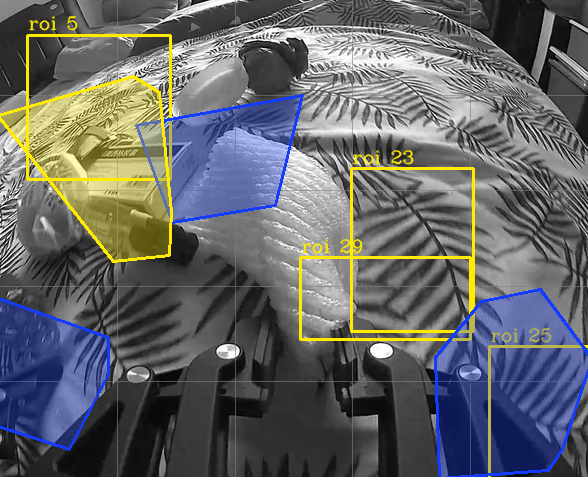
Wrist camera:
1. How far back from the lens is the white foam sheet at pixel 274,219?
Roughly 115 mm from the viewpoint.
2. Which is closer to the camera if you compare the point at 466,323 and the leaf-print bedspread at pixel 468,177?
Closer: the point at 466,323
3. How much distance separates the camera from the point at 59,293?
That's 154 mm.
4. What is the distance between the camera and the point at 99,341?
Approximately 131 mm.
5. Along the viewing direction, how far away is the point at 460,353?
I'd estimate 107 mm.
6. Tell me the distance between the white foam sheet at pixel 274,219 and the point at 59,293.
They're about 170 mm apart.
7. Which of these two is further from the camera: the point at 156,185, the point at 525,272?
The point at 156,185, by depth.
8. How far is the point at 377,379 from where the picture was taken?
The point at 377,379 sits about 72 mm away.
